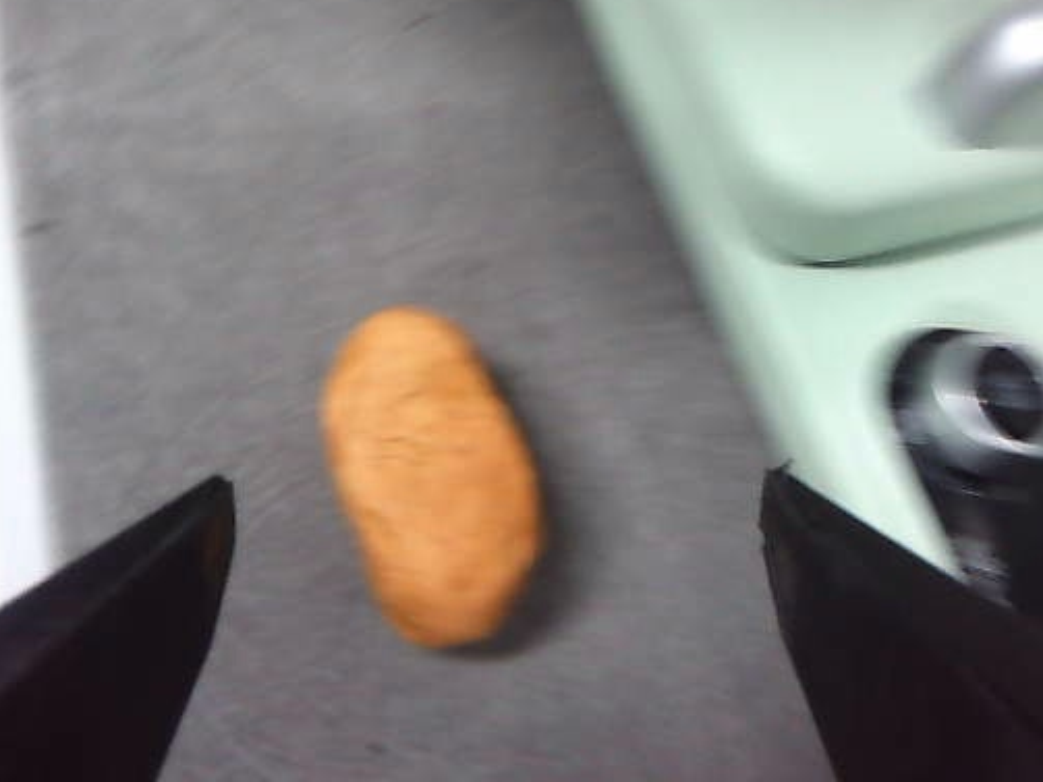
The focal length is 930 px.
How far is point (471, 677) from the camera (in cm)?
26.4
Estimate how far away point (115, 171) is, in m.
0.322
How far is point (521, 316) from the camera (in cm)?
31.4
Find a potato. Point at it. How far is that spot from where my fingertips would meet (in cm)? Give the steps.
Where the fingertips would meet: at (505, 505), depth ≈ 12.3 cm
Potato: at (432, 473), depth ≈ 24.4 cm
Ahead = object depth - fingertip depth = 24.4 - 12.3 = 12.1 cm
Right of the fingertips ≈ -1.8 cm
Down from the fingertips ≈ 2.1 cm
Total distance = √(ahead² + right² + down²) = √(12.1² + (-1.8)² + 2.1²) = 12.4 cm
